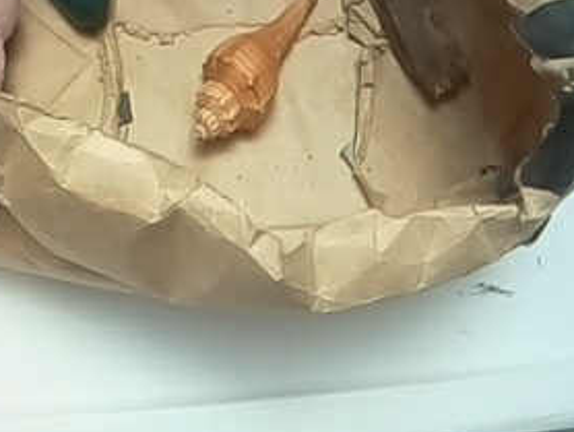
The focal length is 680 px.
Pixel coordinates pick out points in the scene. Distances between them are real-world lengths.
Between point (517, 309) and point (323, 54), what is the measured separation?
0.136 metres

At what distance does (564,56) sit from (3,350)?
227 millimetres

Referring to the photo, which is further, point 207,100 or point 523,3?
point 207,100

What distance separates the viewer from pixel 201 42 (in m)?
0.305

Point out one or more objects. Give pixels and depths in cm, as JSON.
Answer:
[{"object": "shell", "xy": [252, 69], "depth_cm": 28.1}]

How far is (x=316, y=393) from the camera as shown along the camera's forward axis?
28.4cm

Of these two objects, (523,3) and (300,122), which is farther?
(300,122)

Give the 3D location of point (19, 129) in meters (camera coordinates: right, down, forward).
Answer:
(-0.067, -0.023, 0.168)

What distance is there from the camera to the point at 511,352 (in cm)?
29.9

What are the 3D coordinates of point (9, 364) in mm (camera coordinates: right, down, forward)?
(-114, 61, 267)

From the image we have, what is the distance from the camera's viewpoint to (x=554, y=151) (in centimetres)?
19.9

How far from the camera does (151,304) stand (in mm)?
280

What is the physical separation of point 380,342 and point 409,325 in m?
0.014

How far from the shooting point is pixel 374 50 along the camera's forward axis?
0.314 meters

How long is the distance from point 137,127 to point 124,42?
0.038 metres

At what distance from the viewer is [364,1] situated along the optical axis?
31.7cm

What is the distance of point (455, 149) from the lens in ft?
1.021
